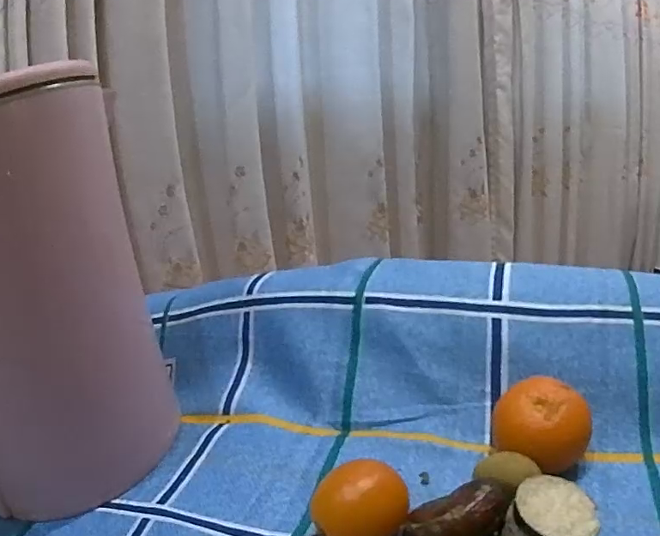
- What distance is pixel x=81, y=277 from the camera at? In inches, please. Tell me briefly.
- Looking through the camera, pixel x=81, y=277 is about 9.2 in away.
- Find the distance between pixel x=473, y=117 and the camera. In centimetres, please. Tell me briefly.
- Pixel x=473, y=117 has a depth from the camera of 122.7 cm.
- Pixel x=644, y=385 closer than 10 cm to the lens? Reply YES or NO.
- NO
